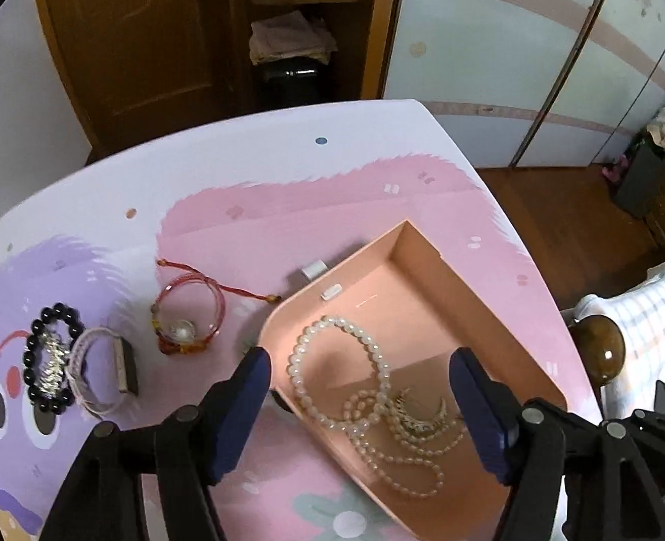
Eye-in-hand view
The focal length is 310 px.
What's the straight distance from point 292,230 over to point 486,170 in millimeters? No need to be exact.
about 1335 mm
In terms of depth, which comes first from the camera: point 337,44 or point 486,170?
point 337,44
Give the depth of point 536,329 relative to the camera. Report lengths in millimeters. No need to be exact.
about 223 mm
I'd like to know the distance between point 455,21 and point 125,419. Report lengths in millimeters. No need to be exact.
about 1045 mm
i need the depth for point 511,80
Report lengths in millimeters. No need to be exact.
about 826 mm
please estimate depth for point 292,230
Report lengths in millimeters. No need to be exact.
about 261 mm
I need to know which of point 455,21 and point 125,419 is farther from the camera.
point 455,21
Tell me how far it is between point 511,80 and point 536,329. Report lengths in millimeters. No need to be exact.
about 1052 mm
